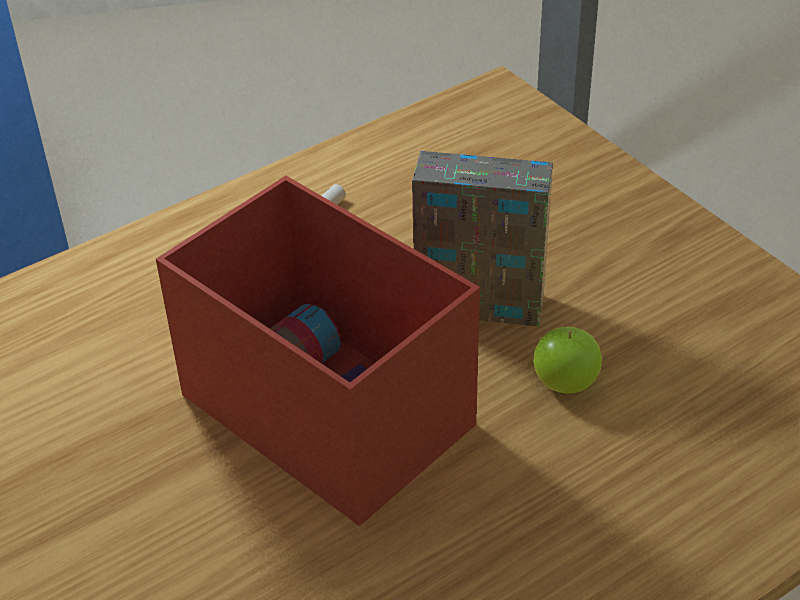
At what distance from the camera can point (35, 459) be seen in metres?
1.54

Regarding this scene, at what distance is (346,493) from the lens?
1.44 m

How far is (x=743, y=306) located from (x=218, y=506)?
0.72 metres

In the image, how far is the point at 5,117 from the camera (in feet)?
7.99

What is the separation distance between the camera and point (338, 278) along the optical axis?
159.5 centimetres

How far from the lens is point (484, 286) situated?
1653 mm

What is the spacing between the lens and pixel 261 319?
1.65 metres

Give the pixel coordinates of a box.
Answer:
(487, 227)

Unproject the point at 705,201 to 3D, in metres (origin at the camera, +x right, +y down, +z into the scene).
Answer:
(0.744, -0.240, 3.216)

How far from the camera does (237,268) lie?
1568mm

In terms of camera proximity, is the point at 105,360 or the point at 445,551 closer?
the point at 445,551

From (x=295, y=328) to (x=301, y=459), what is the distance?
0.18 m

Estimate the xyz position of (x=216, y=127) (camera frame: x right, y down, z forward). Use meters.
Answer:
(-0.485, -0.455, 3.489)

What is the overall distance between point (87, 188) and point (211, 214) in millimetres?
1540

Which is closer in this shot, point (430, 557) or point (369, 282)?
point (430, 557)

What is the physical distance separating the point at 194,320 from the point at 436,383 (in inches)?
11.02

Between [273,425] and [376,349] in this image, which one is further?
[376,349]

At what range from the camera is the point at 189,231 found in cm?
183.9
